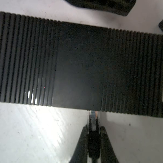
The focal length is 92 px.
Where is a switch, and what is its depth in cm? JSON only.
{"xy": [77, 63], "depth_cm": 7.5}
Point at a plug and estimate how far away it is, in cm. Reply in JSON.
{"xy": [93, 119], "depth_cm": 8.7}
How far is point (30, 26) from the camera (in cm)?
7.4
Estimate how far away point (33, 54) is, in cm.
7.4
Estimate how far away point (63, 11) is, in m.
0.100
